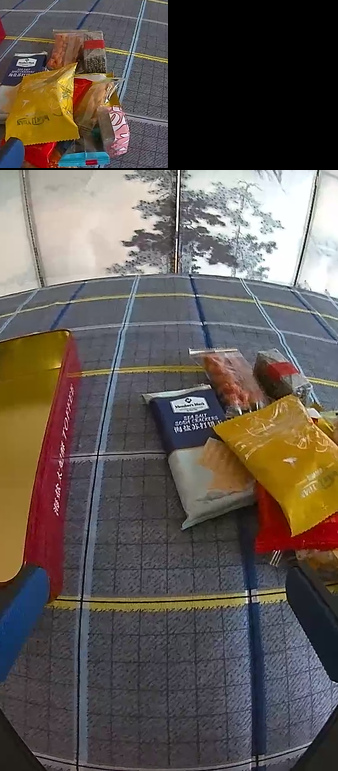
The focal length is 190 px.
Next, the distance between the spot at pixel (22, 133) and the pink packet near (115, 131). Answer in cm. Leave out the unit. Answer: 8.3
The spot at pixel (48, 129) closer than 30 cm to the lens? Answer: yes
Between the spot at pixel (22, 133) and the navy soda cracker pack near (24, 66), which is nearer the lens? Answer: spot at pixel (22, 133)
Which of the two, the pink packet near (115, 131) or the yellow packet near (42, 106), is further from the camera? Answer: yellow packet
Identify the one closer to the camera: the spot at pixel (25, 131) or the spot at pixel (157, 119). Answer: spot at pixel (25, 131)
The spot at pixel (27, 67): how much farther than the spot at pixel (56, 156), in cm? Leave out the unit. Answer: 9.0
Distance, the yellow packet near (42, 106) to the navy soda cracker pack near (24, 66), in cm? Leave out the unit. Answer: 10.8
